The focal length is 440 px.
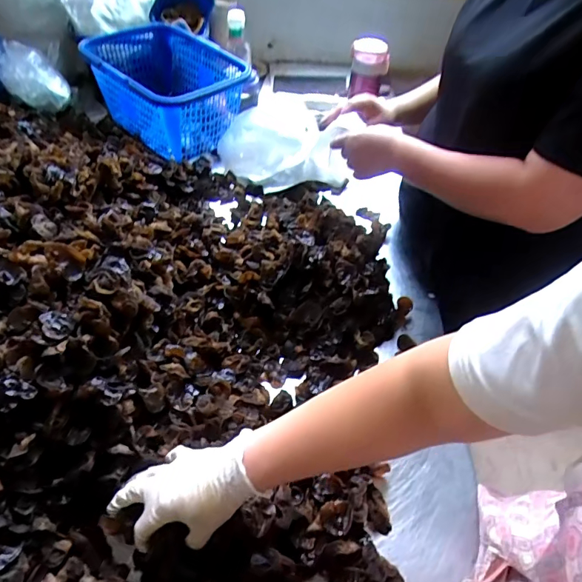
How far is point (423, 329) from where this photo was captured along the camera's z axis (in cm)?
69.9

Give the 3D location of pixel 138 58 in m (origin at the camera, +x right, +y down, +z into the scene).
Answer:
(-0.349, -0.533, 1.017)

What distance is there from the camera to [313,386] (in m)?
0.603

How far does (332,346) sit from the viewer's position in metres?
0.647

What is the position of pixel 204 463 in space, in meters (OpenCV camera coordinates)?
(-0.089, 0.177, 0.456)

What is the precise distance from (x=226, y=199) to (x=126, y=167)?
0.221 m

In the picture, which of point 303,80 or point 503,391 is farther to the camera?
point 303,80

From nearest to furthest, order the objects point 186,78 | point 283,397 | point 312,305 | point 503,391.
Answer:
point 503,391 < point 283,397 < point 312,305 < point 186,78

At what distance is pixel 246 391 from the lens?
599mm

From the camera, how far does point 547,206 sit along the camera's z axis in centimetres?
52.9

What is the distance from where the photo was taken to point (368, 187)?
928mm

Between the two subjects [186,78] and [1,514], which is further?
[186,78]

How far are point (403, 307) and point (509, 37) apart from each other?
39.3cm

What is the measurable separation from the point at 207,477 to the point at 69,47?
1.114 m

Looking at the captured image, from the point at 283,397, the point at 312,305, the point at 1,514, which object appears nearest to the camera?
the point at 1,514

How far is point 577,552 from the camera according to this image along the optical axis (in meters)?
0.227

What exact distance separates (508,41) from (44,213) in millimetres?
645

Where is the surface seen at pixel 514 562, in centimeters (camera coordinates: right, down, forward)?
(19.6, 23.9, 39.0)

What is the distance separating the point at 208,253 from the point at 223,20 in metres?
0.691

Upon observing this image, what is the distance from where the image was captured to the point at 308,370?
0.630m

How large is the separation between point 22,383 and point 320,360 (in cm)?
36.3

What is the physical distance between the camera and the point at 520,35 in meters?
0.560

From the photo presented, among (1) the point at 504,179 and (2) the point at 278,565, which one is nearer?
(2) the point at 278,565
